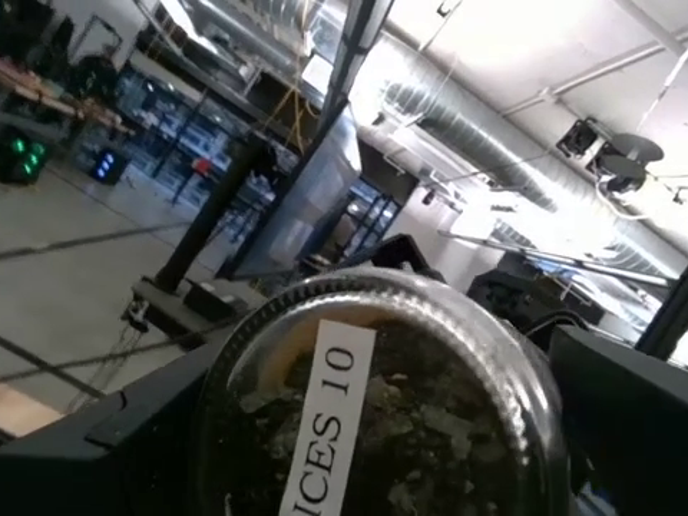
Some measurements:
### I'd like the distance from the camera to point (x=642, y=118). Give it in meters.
About 2.75 meters

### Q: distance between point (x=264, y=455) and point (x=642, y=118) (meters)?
About 3.34 meters

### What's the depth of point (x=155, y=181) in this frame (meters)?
About 3.98 meters

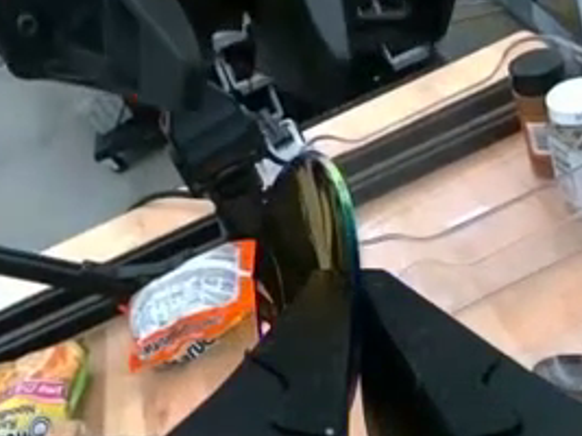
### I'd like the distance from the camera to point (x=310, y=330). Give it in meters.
About 0.08 meters

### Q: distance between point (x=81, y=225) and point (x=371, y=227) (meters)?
About 2.10 meters

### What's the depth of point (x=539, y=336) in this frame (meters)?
About 0.51 meters

